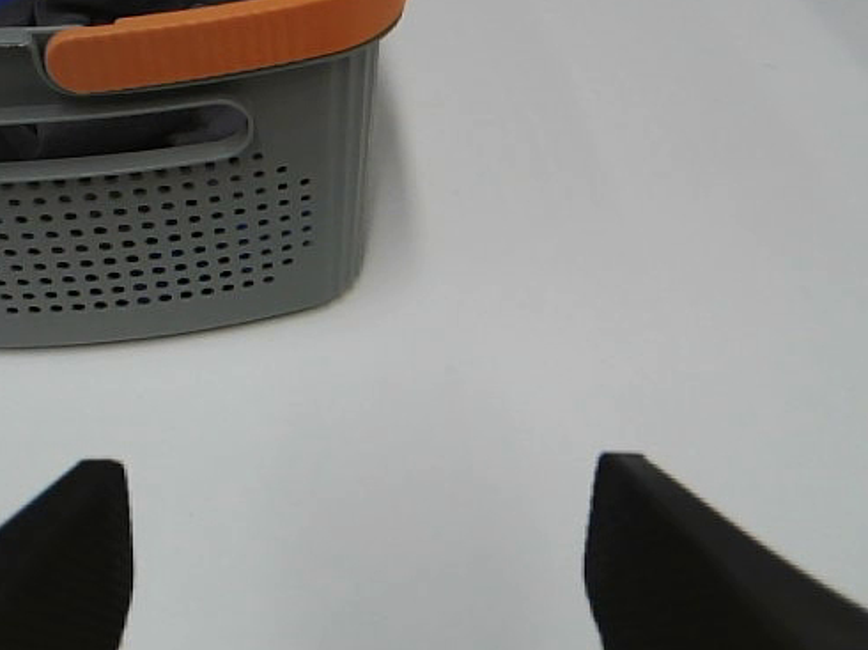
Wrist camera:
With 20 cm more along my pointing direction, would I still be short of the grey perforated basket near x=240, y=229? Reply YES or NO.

YES.

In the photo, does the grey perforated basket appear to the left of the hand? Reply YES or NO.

YES.

